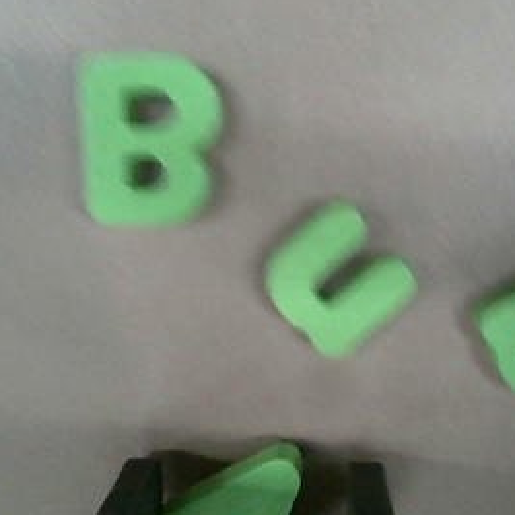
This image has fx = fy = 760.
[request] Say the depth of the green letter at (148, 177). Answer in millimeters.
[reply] The green letter at (148, 177) sits about 147 mm away.
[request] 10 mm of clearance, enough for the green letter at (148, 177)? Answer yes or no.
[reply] no
